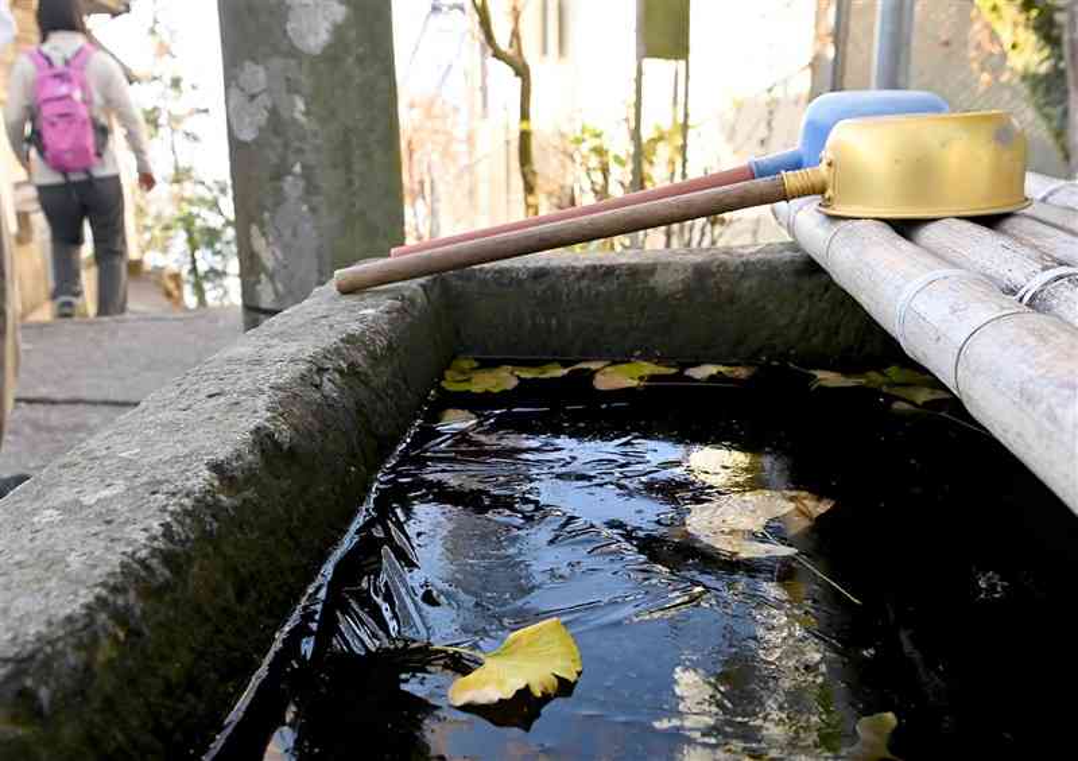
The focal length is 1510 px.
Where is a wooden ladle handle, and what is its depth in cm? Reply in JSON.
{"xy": [561, 233], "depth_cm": 95.6}
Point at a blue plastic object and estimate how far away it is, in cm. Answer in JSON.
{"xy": [837, 113], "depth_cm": 105.1}
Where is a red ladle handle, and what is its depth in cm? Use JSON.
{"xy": [589, 208], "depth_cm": 104.8}
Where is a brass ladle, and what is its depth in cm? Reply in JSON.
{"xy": [841, 181], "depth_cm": 94.8}
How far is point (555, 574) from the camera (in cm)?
78.0
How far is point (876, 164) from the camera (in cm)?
92.8
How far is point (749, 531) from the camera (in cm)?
81.4
